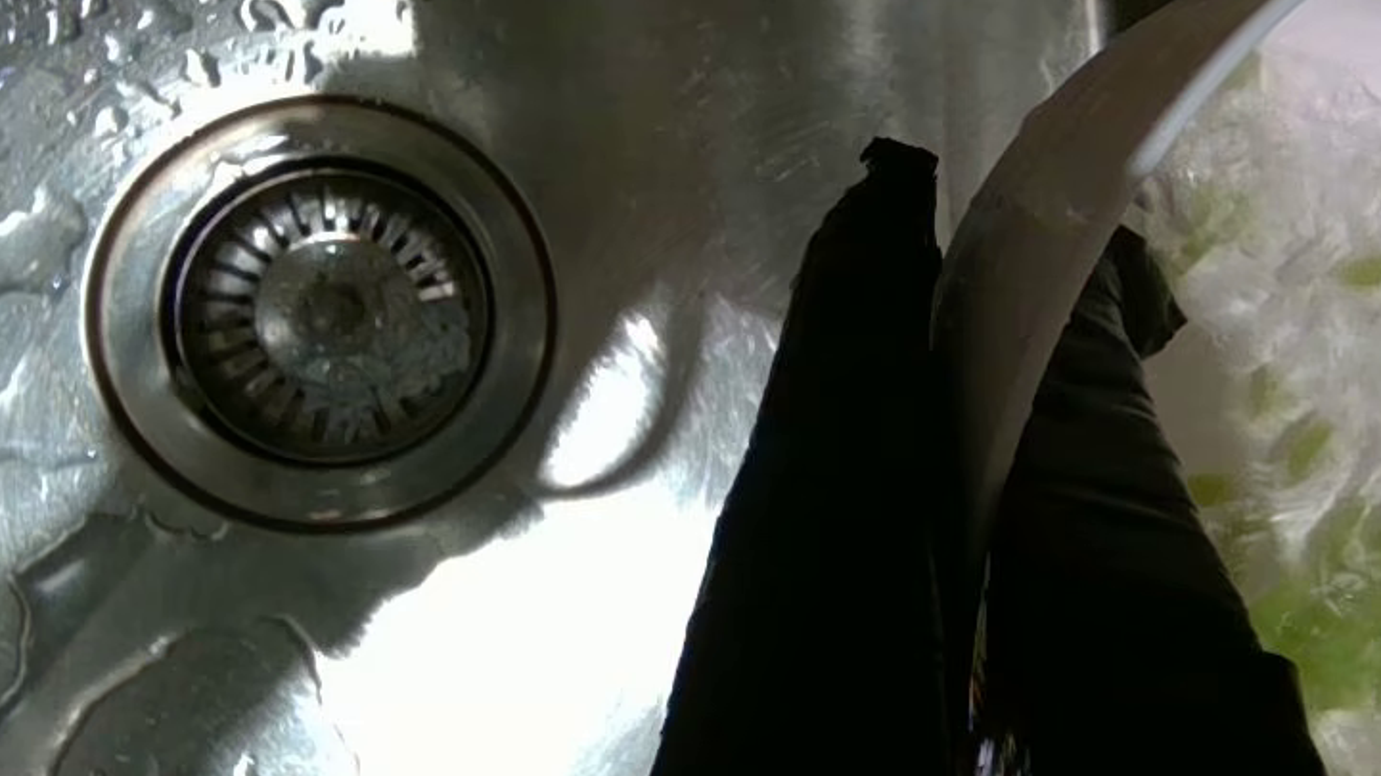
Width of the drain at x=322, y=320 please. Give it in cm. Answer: It measures about 11.3 cm.
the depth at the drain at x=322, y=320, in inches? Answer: Roughly 12.9 in.
